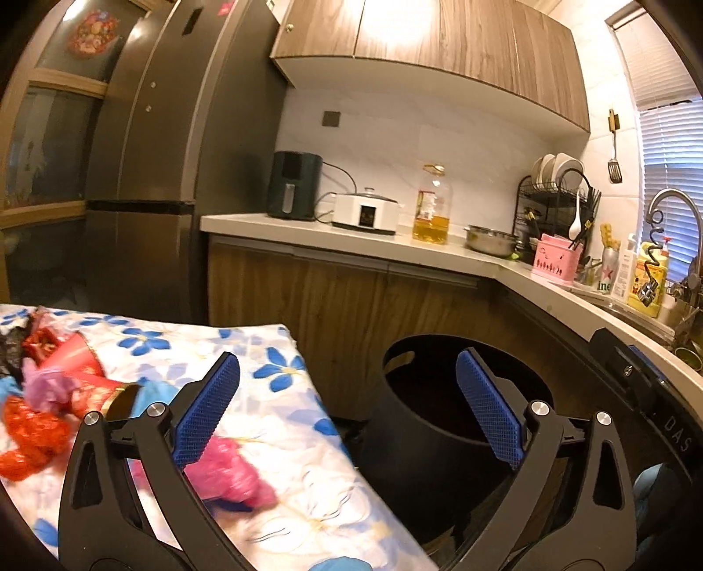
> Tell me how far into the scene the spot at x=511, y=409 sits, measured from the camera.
6.6 centimetres.
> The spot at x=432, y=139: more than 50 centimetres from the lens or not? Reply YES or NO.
YES.
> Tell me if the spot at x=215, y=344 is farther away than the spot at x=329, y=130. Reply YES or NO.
NO.
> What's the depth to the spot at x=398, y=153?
121.4 centimetres.
